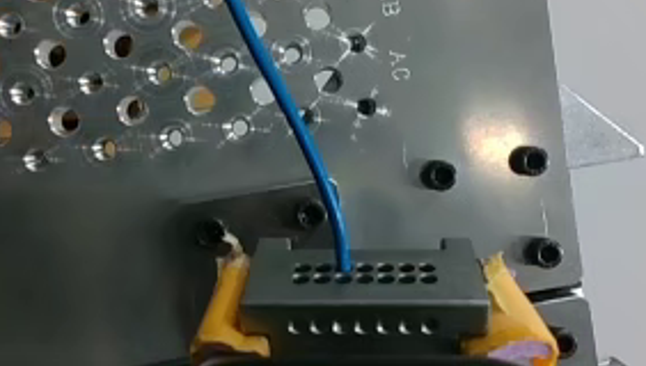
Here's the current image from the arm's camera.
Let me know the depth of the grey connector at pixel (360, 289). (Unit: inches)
4.9

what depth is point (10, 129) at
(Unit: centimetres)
21.1

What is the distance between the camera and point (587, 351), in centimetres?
22.2

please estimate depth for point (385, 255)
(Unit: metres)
0.136

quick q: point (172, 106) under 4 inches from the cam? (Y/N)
N.

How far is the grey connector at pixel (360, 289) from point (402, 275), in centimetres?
0.9

